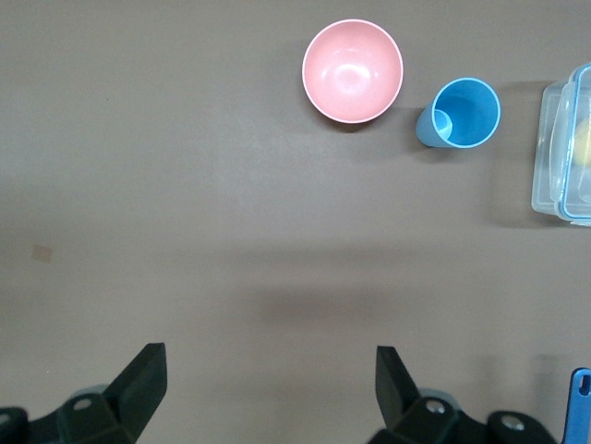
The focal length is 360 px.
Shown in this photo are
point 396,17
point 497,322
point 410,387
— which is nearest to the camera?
point 410,387

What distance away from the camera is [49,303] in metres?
0.565

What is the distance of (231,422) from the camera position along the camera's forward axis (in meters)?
0.578

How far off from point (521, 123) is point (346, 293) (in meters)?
0.365

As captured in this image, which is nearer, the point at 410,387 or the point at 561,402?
the point at 410,387

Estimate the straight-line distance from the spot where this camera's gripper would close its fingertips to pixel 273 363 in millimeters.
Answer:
436

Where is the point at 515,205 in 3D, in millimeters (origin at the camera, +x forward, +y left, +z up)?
(539, -331, 27)

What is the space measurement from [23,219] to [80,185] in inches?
4.25

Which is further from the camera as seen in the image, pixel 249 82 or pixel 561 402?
pixel 561 402

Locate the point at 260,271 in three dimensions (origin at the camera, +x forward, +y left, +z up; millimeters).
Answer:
(554, 57, -74)

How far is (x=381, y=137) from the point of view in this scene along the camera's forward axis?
533mm

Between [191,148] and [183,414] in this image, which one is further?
[183,414]

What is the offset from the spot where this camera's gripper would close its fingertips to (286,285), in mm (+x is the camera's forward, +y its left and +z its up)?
(392, 6, -36)

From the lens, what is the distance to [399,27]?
0.518 meters

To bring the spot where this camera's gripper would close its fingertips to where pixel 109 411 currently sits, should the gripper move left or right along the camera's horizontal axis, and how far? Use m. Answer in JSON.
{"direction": "left", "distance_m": 0.046}

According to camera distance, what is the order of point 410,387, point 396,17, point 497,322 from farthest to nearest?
point 497,322 → point 396,17 → point 410,387

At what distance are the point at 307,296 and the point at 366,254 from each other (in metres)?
0.111

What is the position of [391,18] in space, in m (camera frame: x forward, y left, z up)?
(0.518, -0.137, 0.300)

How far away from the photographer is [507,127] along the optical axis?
52.9 cm

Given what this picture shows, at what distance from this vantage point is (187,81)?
530 millimetres

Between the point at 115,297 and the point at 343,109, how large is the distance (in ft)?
1.490

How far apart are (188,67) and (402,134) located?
1.093 ft

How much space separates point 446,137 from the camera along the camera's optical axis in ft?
1.724

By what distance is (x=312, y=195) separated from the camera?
54.2 centimetres

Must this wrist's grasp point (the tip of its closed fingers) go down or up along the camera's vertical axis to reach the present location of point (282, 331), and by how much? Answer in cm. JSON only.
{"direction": "down", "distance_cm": 11.0}

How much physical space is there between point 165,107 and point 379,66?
31.9 centimetres

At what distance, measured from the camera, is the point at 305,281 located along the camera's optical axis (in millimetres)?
554
